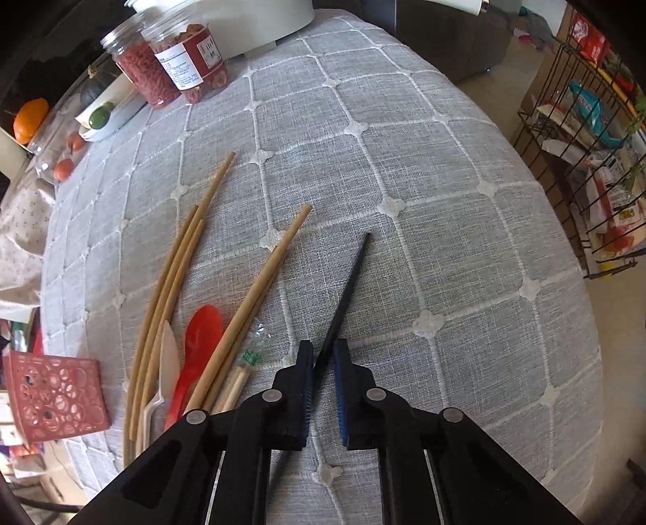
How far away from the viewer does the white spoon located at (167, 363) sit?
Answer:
124 millimetres
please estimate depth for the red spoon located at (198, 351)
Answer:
128 millimetres
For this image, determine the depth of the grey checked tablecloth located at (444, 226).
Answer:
129 millimetres
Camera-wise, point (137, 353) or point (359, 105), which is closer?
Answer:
Point (137, 353)
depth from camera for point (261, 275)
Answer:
133 millimetres
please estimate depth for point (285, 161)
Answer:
153 millimetres
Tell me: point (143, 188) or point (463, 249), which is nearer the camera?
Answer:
Point (463, 249)
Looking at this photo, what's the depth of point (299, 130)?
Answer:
158 millimetres
